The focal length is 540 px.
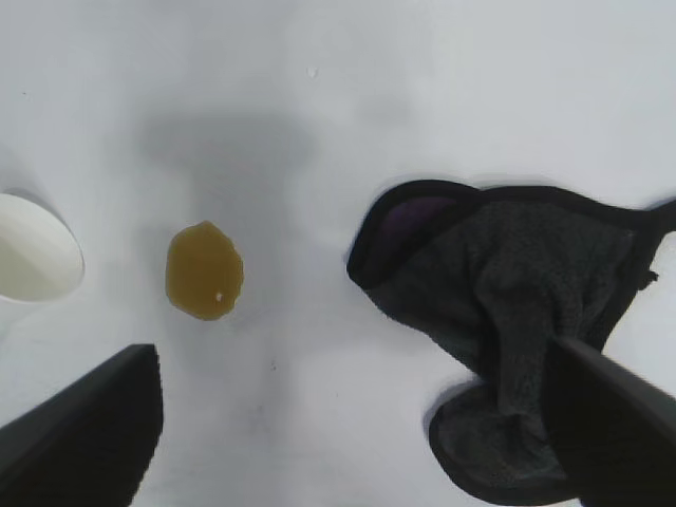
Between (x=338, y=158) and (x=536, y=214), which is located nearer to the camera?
(x=536, y=214)

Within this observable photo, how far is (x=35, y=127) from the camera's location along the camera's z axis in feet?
1.14

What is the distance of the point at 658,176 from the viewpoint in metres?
0.24

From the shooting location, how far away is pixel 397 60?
0.28 metres

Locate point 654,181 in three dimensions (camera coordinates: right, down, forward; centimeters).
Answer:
(13.7, -2.6, 23.9)

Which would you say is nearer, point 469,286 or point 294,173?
point 469,286

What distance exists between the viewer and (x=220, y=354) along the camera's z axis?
0.985 feet

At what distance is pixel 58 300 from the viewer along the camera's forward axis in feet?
1.10

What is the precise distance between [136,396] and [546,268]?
18.5 cm

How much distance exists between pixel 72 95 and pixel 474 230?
0.851ft

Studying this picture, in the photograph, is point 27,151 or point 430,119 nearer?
point 430,119

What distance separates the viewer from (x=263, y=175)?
29.7 cm

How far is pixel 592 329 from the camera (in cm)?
24.0

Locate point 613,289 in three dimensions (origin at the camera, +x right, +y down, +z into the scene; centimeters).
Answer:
(11.9, 2.1, 23.9)

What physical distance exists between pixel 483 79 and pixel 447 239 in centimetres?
8.0

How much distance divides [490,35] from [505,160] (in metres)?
0.06

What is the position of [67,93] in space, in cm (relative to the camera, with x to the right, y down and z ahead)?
(-17.1, -9.2, 34.0)

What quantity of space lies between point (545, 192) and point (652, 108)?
0.06 meters

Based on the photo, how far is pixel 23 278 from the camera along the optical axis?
34.4 cm

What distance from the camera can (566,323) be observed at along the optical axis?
0.23 meters

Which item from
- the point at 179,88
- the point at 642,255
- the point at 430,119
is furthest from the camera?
the point at 179,88

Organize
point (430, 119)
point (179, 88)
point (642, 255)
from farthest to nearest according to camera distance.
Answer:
point (179, 88)
point (430, 119)
point (642, 255)

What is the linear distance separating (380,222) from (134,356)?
17.3 centimetres
